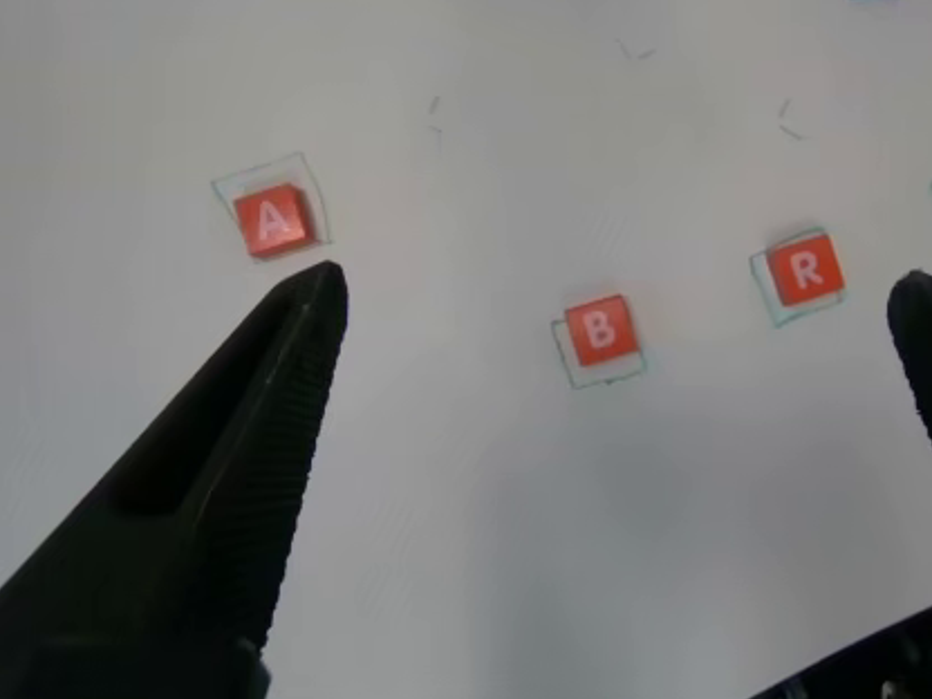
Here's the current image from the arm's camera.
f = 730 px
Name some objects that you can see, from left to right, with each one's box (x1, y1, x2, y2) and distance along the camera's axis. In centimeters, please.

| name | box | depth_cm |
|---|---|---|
| red letter block | [235, 184, 314, 260] | 35.6 |
| red letter block | [565, 296, 639, 367] | 35.9 |
| red letter block | [768, 235, 845, 307] | 36.4 |

